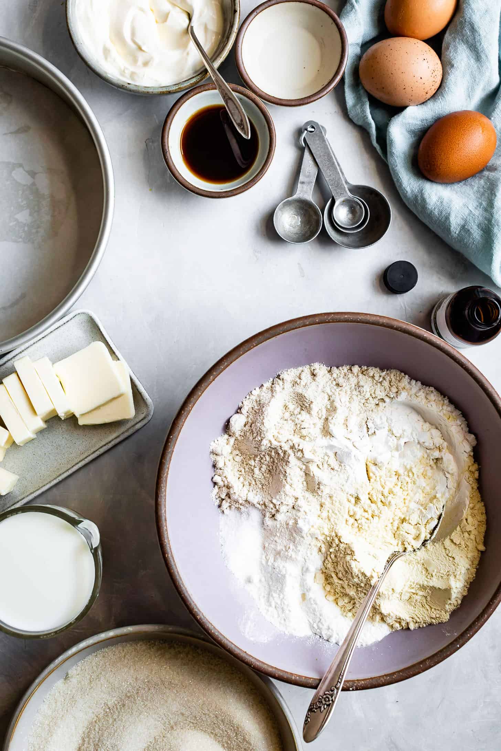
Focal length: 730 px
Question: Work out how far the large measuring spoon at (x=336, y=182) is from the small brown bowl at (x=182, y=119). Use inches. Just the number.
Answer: 4.5

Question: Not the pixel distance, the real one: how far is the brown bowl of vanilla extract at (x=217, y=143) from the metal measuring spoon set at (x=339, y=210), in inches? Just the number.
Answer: 3.9

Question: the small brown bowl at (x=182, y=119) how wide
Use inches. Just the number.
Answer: 3.0

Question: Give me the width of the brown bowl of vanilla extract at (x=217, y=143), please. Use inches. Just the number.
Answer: 3.1

